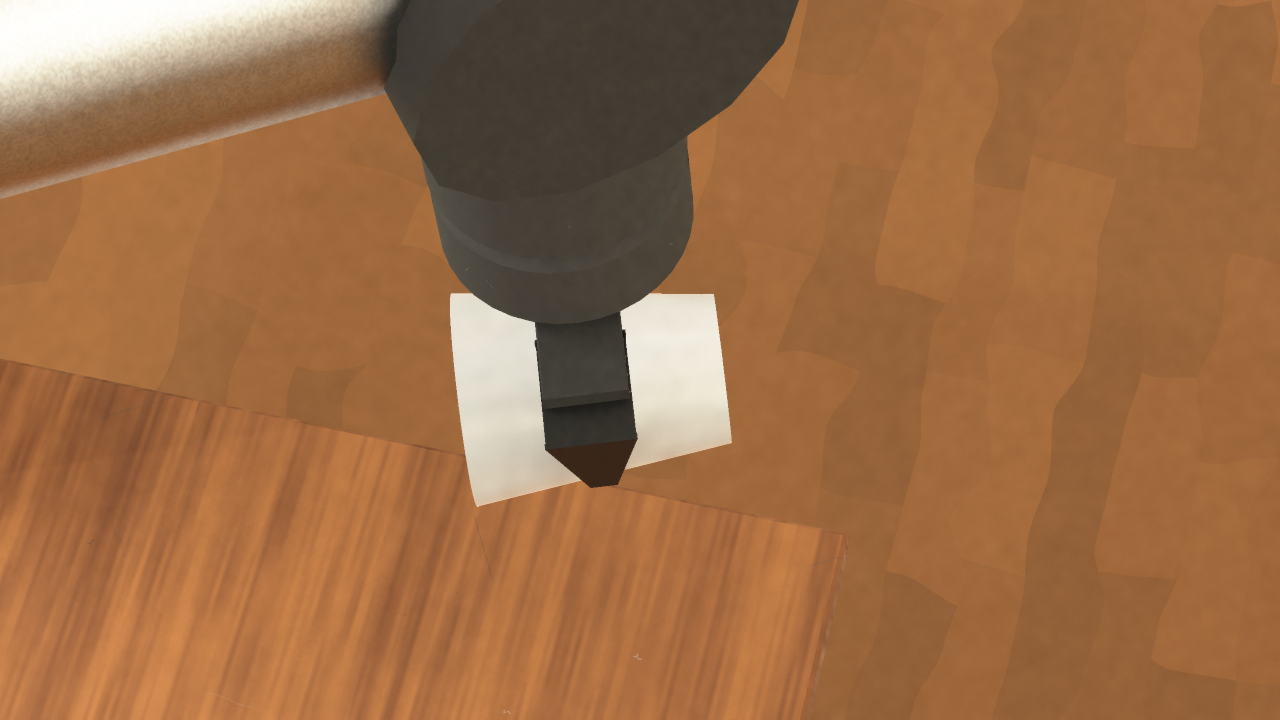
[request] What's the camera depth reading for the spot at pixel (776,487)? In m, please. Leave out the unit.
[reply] 2.14
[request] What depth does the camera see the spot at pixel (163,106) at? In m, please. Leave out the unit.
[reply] 0.84
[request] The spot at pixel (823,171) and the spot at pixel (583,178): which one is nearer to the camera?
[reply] spot at pixel (583,178)
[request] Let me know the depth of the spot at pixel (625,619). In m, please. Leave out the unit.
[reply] 1.38
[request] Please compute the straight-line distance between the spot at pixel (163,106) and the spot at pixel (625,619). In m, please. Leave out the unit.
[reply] 0.58
